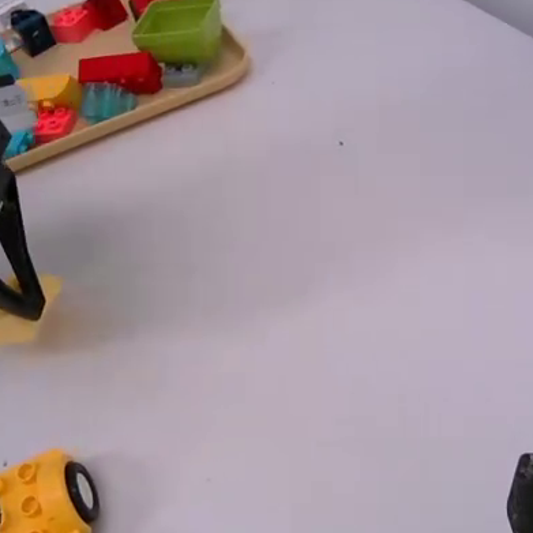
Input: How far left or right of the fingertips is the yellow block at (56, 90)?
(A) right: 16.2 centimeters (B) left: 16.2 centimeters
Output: B
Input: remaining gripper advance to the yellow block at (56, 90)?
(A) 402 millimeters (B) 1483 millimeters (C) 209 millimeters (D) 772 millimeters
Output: A
